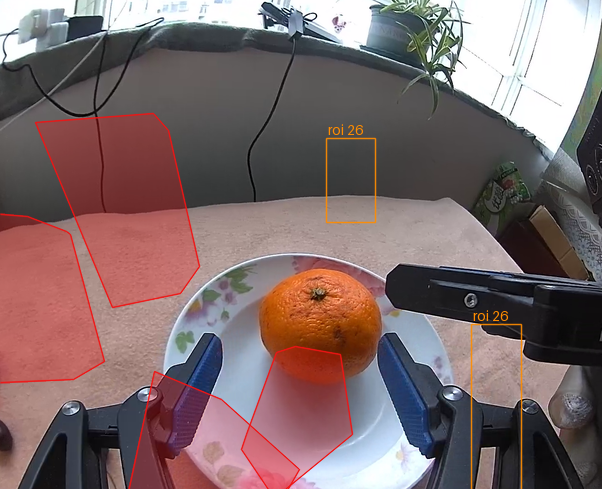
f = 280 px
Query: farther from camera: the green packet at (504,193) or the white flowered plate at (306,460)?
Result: Looking at the green packet at (504,193) and the white flowered plate at (306,460), the one further back is the green packet.
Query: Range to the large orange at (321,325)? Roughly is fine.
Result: In camera coordinates, the large orange at (321,325) has a depth of 14 cm.
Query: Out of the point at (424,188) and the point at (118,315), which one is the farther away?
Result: When the point at (424,188) and the point at (118,315) are compared by camera distance, the farther is the point at (424,188).
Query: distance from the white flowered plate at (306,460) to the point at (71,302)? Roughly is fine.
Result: The 3D distance between the white flowered plate at (306,460) and the point at (71,302) comes to 20 cm.
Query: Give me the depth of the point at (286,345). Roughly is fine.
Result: The camera is separated from the point at (286,345) by 14 cm.
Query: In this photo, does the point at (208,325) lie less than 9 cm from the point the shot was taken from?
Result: nope
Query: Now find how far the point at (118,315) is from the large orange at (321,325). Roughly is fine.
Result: From the large orange at (321,325) to the point at (118,315) it is 15 cm.
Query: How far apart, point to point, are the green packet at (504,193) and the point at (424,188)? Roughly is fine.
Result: The distance separating the green packet at (504,193) and the point at (424,188) is roughly 29 cm.
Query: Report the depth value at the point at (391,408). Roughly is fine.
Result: The point at (391,408) has a depth from the camera of 15 cm.
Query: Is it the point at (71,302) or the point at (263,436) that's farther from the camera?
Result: In terms of distance to the camera, between the point at (71,302) and the point at (263,436) the larger belongs to the point at (71,302).
